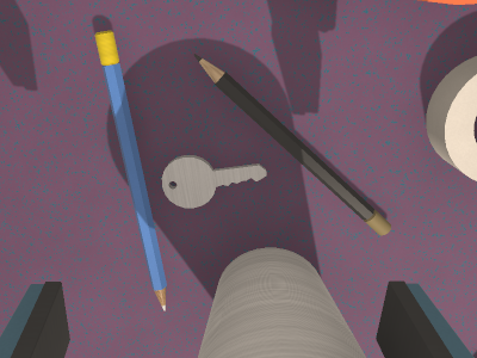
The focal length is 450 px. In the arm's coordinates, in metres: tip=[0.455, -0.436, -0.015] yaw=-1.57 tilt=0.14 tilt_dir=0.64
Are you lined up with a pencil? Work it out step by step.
Pencil: pixel (296, 147)
Going straight down, the gripper lands at: (227, 213)
Error right in the image ~ 0.031 m
Error up in the image ~ 0.038 m
Image right, in the arm's axes = (cos(yaw), sin(yaw)) = (cos(-1.57), sin(-1.57)) = (0.001, -1.000)
Image up, in the arm's axes = (-sin(yaw), cos(yaw)) = (1.000, 0.001)
Move = error right * image right + error up * image up = 0.031 * (0.001, -1.000) + 0.038 * (1.000, 0.001) = (0.038, -0.031) m
New position = tip + move = (0.455, -0.436) + (0.038, -0.031) = (0.493, -0.467) m
Distance to move = sqrt(0.038**2 + (-0.031)**2) = 0.049 m
Lined up (within 0.02 m)? 0.049 >= 0.02, so no
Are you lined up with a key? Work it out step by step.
Key: pixel (202, 179)
Going straight down, the gripper lands at: (227, 213)
Error right in the image ~ -0.013 m
Error up in the image ~ 0.019 m
Image right, in the arm's axes = (cos(yaw), sin(yaw)) = (cos(-1.57), sin(-1.57)) = (0.001, -1.000)
Image up, in the arm's axes = (-sin(yaw), cos(yaw)) = (1.000, 0.001)
Move = error right * image right + error up * image up = -0.013 * (0.001, -1.000) + 0.019 * (1.000, 0.001) = (0.019, 0.013) m
New position = tip + move = (0.455, -0.436) + (0.019, 0.013) = (0.474, -0.423) m
Distance to move = sqrt(0.019**2 + 0.013**2) = 0.023 m
Lined up (within 0.02 m)? 0.023 >= 0.02, so no
